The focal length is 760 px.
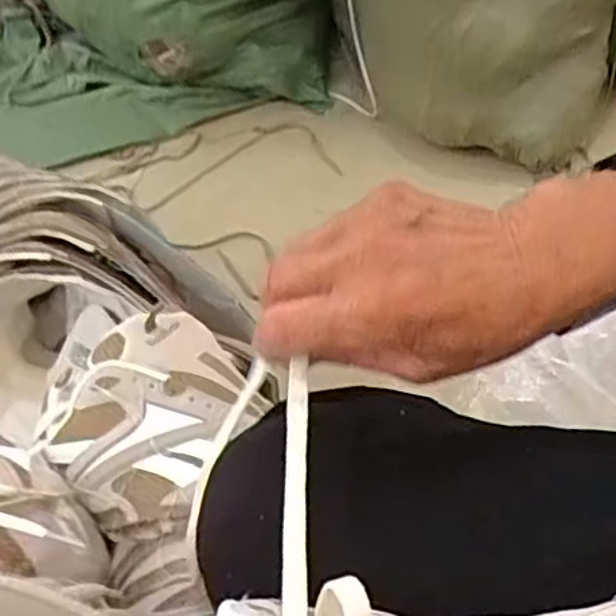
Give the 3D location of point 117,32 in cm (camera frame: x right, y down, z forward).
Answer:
(-29.6, -45.2, 141.4)

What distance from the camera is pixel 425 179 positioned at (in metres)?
1.204

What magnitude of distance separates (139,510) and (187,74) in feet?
3.282

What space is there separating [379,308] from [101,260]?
0.423m

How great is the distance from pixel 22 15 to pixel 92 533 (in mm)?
1352

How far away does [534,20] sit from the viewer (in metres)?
0.985

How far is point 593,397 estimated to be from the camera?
30.34 inches

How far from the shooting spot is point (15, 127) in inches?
59.20

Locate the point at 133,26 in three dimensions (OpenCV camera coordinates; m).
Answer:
(-0.256, -0.440, 1.336)

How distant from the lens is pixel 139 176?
1.321m

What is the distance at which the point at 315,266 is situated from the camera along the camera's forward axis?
30.2 cm

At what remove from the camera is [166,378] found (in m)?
0.512

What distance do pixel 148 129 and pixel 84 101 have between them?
10.8 centimetres

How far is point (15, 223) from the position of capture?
26.56 inches

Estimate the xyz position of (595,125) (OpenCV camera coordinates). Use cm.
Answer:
(43.7, -27.7, 111.0)

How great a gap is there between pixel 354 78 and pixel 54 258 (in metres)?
0.837

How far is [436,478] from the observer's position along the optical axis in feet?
1.112

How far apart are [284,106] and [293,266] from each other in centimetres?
107.6
